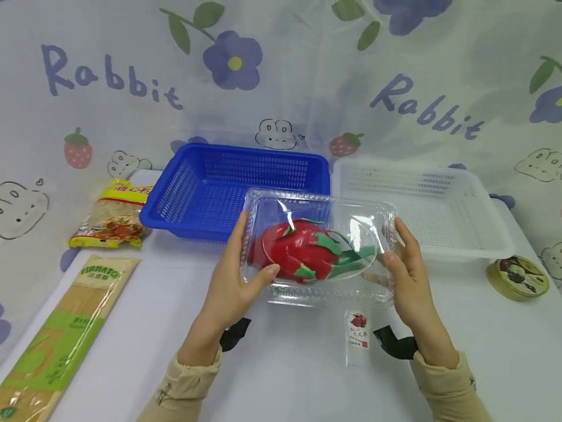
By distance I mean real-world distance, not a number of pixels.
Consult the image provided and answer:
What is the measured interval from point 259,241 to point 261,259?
0.083 feet

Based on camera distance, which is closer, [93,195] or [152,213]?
[152,213]

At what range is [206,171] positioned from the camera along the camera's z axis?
69.1cm

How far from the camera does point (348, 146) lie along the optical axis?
1.995 feet

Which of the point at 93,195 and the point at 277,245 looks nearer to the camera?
the point at 277,245

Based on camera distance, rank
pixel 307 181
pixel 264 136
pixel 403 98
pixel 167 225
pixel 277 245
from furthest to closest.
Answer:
1. pixel 307 181
2. pixel 264 136
3. pixel 167 225
4. pixel 403 98
5. pixel 277 245

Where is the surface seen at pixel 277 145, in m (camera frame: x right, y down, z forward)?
(-0.006, -0.170, 0.635)

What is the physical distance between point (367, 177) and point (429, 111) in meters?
0.21

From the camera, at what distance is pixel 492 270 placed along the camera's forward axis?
535 mm

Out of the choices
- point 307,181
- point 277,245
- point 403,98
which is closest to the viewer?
point 277,245

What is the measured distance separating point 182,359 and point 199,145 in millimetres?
497

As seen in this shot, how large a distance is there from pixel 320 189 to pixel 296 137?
147mm

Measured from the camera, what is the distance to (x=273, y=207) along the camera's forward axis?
0.38 m

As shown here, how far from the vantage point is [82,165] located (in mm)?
570

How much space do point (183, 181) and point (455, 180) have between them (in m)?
0.65

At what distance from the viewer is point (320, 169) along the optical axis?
0.62 metres

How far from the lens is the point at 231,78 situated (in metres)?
0.52

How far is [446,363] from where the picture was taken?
29.6cm

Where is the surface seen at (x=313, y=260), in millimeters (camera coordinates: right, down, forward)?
(43, 73, 356)

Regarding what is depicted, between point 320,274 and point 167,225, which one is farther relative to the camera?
point 167,225

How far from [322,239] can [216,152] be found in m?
0.43

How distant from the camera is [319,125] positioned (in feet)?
1.89

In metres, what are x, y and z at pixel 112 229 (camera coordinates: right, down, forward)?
(-0.328, 0.041, 0.558)
